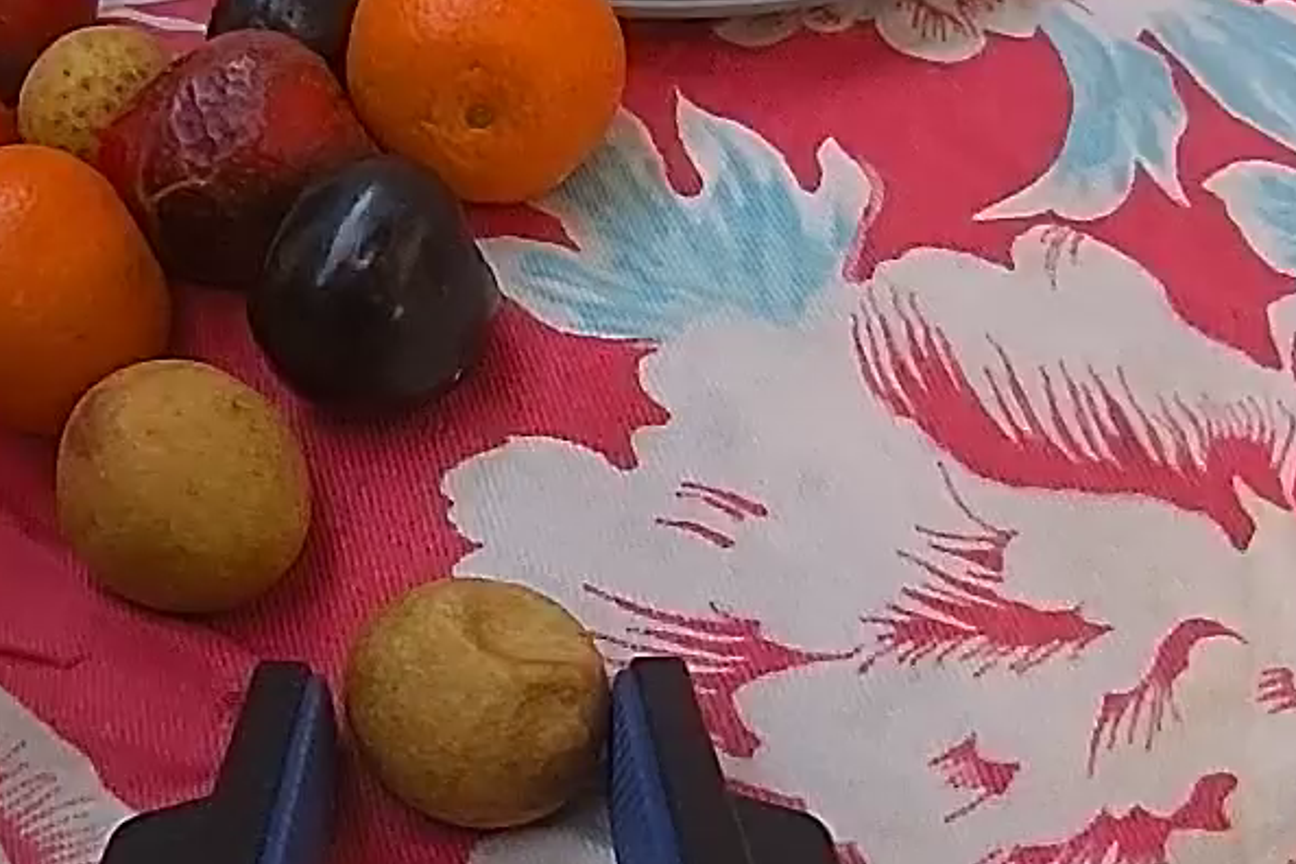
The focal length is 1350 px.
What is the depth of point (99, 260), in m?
0.14
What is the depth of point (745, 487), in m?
0.14
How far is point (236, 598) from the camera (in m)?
0.14
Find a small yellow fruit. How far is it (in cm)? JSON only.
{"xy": [476, 697], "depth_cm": 11.5}
